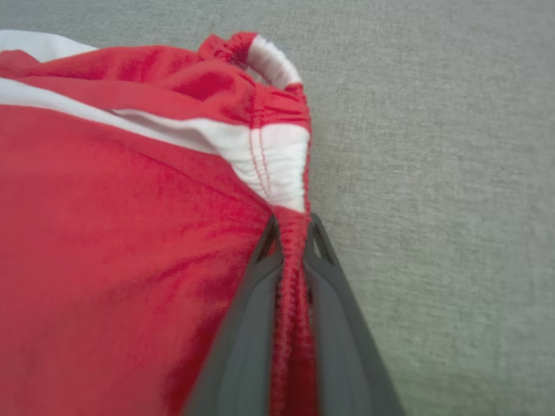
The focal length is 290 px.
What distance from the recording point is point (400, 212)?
104 mm

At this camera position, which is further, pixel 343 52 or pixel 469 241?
pixel 343 52

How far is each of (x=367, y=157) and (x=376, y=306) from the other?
2.28 inches

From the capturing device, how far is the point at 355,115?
120 millimetres

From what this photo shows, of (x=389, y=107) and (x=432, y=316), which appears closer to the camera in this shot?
(x=432, y=316)

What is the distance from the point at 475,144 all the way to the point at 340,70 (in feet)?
0.22

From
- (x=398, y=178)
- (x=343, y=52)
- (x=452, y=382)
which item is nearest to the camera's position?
(x=452, y=382)

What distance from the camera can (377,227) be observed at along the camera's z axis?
0.340 feet

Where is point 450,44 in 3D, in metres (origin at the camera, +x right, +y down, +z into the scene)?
(0.086, -0.082, 0.130)

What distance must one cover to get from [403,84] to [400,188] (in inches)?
2.07

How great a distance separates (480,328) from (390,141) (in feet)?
0.25

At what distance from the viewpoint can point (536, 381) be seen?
8.4 centimetres

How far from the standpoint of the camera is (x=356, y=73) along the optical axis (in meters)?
0.13

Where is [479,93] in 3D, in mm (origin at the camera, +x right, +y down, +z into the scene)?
(92, -52, 119)

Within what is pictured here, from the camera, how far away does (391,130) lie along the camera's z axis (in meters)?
0.12

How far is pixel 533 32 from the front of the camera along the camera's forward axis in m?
0.13

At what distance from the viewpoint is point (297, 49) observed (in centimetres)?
13.6

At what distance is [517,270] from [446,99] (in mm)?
76

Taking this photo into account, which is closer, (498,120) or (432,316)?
(432,316)

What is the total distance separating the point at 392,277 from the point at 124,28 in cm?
18.3

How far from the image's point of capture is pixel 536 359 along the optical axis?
8.5 cm

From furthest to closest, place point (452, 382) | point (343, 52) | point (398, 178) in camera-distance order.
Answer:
point (343, 52)
point (398, 178)
point (452, 382)

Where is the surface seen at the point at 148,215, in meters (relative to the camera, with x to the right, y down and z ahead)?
(-0.048, 0.003, 0.107)
